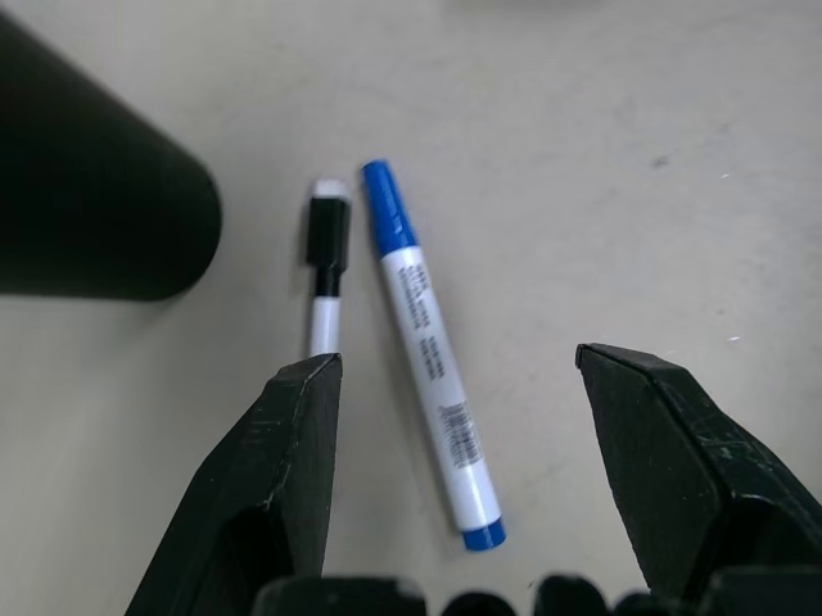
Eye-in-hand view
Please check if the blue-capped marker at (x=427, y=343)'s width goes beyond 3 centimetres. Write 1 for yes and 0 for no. 0
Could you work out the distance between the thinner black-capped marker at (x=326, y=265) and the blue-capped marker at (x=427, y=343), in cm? 4.2 centimetres
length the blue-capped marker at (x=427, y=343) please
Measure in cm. 12.8 centimetres
